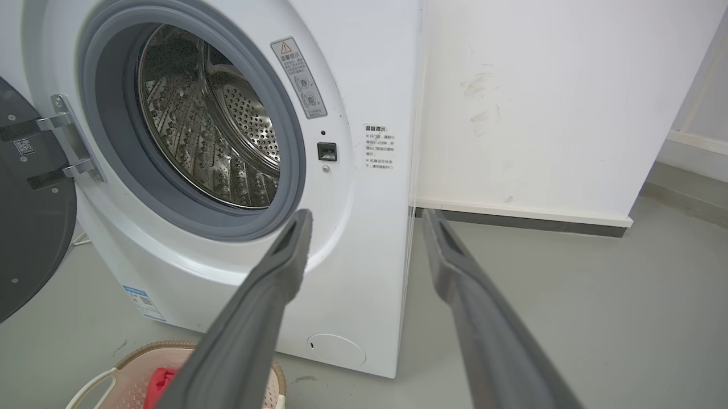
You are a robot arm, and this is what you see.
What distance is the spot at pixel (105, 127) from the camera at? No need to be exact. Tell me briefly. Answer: The spot at pixel (105, 127) has a depth from the camera of 399 mm.
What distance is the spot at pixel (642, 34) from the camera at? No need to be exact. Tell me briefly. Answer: The spot at pixel (642, 34) has a depth from the camera of 615 mm.
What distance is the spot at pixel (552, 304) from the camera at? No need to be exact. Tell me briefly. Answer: The spot at pixel (552, 304) has a depth from the camera of 689 mm.
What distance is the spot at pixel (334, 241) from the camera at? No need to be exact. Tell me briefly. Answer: The spot at pixel (334, 241) has a depth from the camera of 380 mm.
